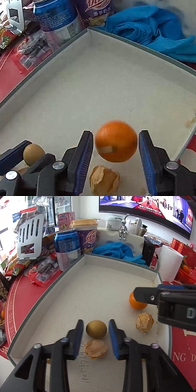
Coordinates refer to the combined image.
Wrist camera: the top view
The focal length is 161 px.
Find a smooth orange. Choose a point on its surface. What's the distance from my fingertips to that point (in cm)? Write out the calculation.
Where the fingertips would meet: at (117, 138), depth ≈ 12.9 cm
Smooth orange: at (116, 141), depth ≈ 12.8 cm
Ahead = object depth - fingertip depth = 12.8 - 12.9 = -0.1 cm
Right of the fingertips ≈ -0.1 cm
Down from the fingertips ≈ 0.2 cm
Straight-line distance = √(ahead² + right² + down²) = √((-0.1)² + (-0.1)² + 0.2²) = 0.2 cm
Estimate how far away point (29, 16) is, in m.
0.329
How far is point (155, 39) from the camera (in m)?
0.207
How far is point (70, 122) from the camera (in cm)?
18.7
